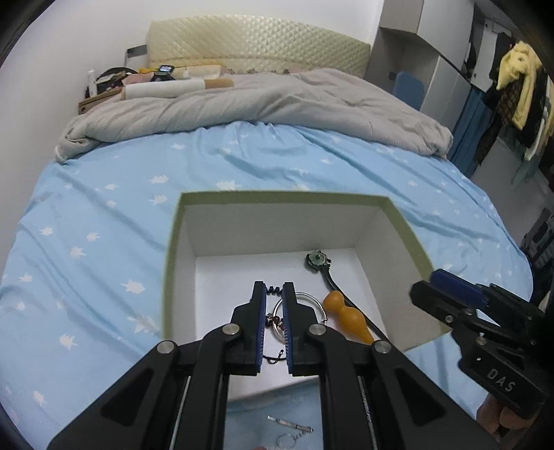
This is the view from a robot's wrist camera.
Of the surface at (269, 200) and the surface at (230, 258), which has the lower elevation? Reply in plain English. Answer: The surface at (230, 258) is lower.
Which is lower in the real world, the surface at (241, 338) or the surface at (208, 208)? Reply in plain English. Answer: It's the surface at (208, 208).
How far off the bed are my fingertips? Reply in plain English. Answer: The tips are 114 millimeters up.
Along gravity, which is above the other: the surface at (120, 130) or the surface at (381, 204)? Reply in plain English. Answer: It's the surface at (381, 204).
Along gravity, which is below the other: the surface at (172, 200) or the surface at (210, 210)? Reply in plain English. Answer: The surface at (172, 200) is lower.
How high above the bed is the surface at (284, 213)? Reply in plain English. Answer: Its height is 74 millimeters.
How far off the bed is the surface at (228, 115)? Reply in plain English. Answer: Its height is 29 millimeters.
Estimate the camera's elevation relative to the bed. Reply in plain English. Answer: The camera is at 235 millimeters.
